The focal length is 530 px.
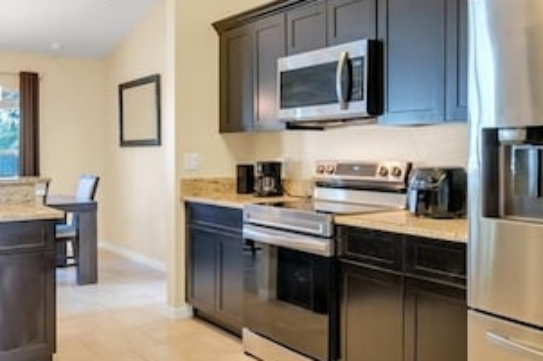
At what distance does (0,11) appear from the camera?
225 inches

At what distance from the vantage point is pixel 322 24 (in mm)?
3525

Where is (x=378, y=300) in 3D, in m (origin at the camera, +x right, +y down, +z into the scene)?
(0.52, 0.59, 2.64)

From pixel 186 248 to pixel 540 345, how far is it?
292 centimetres

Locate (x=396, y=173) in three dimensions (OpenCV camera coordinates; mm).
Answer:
(764, -45, 3326)

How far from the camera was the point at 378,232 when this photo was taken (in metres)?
2.62

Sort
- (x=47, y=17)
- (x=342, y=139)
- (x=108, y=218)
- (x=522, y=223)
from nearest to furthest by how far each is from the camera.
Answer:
(x=522, y=223) < (x=342, y=139) < (x=47, y=17) < (x=108, y=218)

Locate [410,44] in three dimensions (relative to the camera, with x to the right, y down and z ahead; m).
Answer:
(0.76, -0.76, 2.97)

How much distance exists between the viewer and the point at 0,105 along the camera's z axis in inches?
272

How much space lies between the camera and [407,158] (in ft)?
11.0

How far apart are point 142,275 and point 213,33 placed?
282cm

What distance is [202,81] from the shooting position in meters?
4.38

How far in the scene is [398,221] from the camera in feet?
8.70

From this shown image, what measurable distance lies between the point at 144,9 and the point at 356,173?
156 inches

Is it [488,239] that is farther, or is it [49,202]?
[49,202]

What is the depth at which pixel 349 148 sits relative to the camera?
378cm

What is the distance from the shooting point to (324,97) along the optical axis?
3.42 metres

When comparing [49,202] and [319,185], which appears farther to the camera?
[49,202]

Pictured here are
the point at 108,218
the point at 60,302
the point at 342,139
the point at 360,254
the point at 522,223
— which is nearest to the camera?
the point at 522,223

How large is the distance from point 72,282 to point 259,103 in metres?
2.91

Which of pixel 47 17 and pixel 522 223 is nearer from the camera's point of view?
pixel 522 223

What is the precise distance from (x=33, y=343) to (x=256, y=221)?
4.99 feet

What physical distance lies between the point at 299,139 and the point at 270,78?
0.57 m
